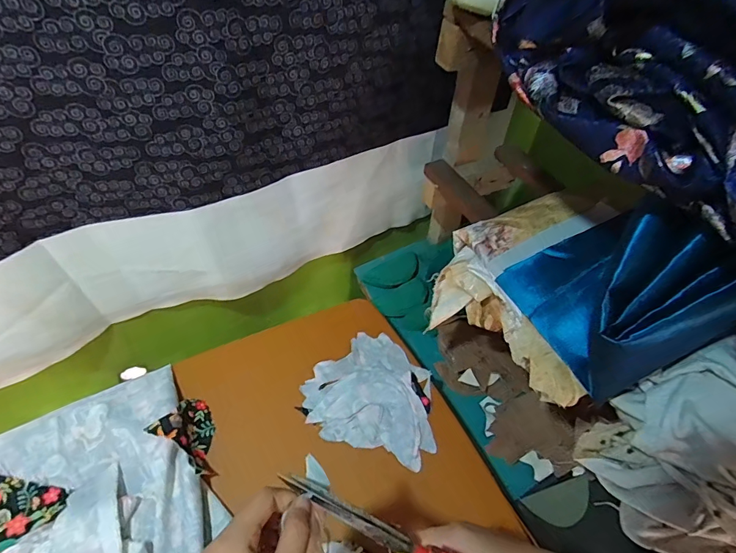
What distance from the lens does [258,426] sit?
1.953 feet

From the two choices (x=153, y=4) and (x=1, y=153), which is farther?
(x=1, y=153)

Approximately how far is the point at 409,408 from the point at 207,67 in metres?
0.520

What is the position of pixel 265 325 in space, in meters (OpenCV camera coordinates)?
(-0.242, 0.116, 0.993)

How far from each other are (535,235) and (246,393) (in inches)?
18.38

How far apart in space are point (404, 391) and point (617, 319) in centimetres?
32.8

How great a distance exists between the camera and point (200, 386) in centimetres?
62.7

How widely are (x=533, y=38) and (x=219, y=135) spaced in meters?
0.404

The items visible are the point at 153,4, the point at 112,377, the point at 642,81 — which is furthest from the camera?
the point at 112,377

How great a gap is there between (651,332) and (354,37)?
51.3 centimetres

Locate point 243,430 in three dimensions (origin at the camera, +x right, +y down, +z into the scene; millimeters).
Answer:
(-174, 216, 589)

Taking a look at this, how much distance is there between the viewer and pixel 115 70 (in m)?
0.471

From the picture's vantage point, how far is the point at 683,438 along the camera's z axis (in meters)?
0.389

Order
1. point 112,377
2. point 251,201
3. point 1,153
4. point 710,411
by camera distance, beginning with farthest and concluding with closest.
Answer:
point 112,377
point 251,201
point 1,153
point 710,411

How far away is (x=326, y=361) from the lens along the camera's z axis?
2.096 feet

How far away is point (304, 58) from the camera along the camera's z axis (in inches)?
22.29

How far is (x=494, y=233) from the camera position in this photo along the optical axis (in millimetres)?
546

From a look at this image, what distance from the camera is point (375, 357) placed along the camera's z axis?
2.151ft

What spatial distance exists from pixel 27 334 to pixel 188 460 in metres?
0.376

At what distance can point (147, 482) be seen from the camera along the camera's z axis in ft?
1.747

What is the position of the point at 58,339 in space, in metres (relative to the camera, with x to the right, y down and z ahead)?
(-0.528, 0.108, 0.716)

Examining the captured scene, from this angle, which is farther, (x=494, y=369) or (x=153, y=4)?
(x=494, y=369)

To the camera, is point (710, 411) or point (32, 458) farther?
point (32, 458)
